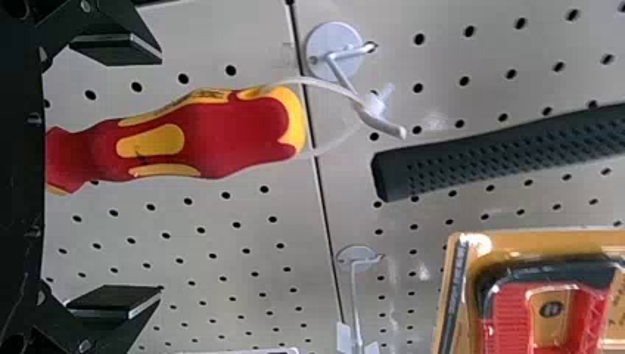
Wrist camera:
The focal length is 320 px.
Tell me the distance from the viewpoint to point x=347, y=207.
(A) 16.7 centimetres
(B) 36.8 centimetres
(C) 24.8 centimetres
C
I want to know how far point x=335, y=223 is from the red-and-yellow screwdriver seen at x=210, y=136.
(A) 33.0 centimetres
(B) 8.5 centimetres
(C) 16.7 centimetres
C
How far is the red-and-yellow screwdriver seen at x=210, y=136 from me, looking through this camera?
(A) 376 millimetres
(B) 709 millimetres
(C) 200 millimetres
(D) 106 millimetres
D
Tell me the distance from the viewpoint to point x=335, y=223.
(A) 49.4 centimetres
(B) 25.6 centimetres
B
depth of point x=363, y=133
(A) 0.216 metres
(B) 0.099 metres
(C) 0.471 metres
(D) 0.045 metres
A
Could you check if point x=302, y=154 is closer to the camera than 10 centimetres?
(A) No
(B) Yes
A
